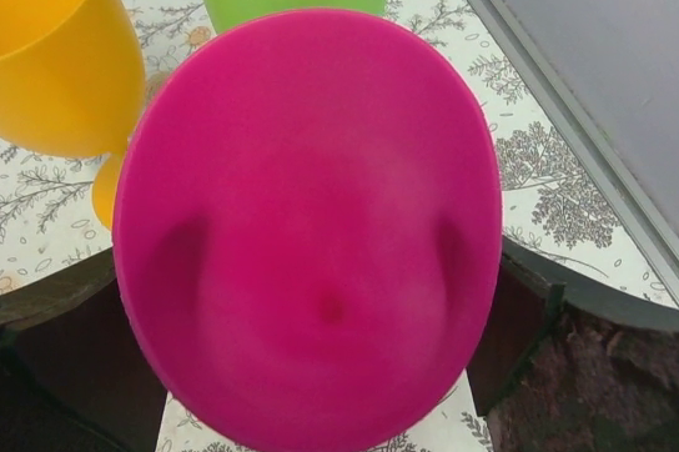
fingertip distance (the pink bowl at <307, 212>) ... 3.1 centimetres.
